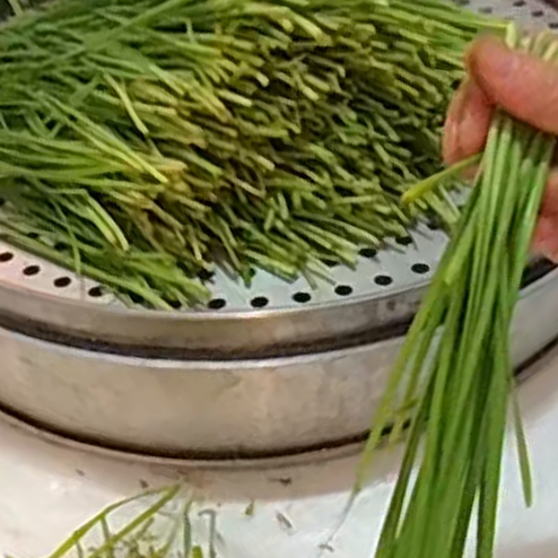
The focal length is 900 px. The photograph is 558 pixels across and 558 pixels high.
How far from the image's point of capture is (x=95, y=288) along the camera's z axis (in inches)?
19.76

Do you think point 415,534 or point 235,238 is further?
point 235,238

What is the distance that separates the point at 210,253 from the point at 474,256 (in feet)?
0.833

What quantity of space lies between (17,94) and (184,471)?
274mm

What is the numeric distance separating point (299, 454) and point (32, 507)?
149mm

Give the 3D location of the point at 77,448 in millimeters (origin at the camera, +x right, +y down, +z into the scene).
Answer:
(-116, 98, 509)

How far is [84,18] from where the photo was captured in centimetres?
61.7

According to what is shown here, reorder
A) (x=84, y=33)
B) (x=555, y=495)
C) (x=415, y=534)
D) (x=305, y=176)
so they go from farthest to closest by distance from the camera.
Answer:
1. (x=84, y=33)
2. (x=305, y=176)
3. (x=555, y=495)
4. (x=415, y=534)

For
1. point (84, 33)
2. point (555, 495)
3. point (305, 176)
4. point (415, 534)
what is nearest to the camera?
point (415, 534)

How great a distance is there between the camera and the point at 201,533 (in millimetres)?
443

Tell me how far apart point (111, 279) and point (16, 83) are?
18.4 cm

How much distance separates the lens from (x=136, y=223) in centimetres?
51.5

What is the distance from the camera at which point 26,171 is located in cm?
54.8

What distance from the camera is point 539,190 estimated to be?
0.296 metres

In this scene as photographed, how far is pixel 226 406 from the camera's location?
1.569ft

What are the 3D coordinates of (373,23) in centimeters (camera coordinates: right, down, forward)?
(5.5, -14.7, 53.2)

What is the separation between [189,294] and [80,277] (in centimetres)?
6.6

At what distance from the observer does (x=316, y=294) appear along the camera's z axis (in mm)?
488

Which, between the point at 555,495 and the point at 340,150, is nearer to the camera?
the point at 555,495

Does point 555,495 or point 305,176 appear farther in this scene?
point 305,176

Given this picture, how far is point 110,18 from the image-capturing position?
0.589 meters

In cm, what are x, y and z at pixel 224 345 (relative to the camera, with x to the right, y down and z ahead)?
(-2.8, 3.4, 45.0)

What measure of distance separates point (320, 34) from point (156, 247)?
154mm
